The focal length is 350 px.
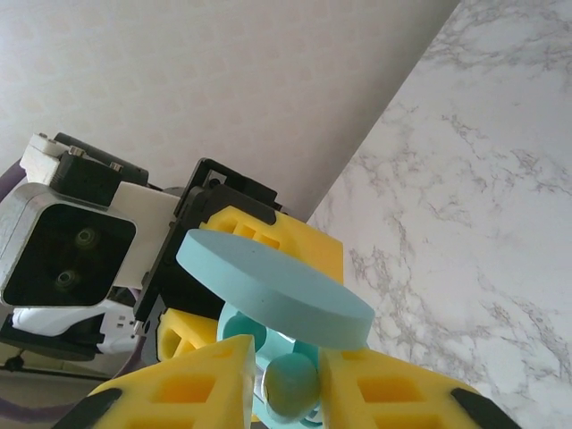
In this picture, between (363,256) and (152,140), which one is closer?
(363,256)

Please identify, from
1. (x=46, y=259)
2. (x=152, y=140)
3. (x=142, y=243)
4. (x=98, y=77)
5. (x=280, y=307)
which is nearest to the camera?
(x=280, y=307)

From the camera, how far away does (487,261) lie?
0.41 m

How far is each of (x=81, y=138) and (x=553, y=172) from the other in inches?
26.70

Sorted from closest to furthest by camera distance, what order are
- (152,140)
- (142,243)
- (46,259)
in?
(46,259) → (142,243) → (152,140)

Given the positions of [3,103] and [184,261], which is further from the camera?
[3,103]

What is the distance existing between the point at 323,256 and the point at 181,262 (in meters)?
0.06

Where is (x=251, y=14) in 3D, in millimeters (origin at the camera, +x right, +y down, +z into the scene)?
(-57, -333, 575)

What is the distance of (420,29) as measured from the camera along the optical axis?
67.9 cm

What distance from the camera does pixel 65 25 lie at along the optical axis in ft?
1.67

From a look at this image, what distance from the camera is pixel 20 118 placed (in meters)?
0.55

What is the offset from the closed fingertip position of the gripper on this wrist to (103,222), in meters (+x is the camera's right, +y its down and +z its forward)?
(-0.072, -0.033, 0.044)

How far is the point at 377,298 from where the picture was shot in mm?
527

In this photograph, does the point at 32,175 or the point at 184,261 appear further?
the point at 32,175

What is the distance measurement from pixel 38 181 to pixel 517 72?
550 millimetres

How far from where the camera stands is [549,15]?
1.503 feet

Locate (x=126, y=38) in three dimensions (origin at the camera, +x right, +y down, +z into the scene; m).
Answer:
(-0.246, -0.275, 0.539)

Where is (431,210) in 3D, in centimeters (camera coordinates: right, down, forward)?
(20.7, -1.0, 50.2)

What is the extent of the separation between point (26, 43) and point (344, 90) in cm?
52.6

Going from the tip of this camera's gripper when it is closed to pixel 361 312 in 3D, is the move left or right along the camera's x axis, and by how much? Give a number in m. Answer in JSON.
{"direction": "right", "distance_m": 0.017}

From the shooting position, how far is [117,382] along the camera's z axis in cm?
6.6

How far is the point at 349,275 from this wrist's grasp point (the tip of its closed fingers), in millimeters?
516

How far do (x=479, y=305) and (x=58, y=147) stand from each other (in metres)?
0.43

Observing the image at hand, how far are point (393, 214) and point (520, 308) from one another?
0.23 m

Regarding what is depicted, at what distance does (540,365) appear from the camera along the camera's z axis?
1.100ft

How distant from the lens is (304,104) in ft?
2.25

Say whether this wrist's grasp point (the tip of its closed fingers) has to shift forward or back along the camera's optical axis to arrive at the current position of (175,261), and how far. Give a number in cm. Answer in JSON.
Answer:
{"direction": "forward", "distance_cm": 7.5}
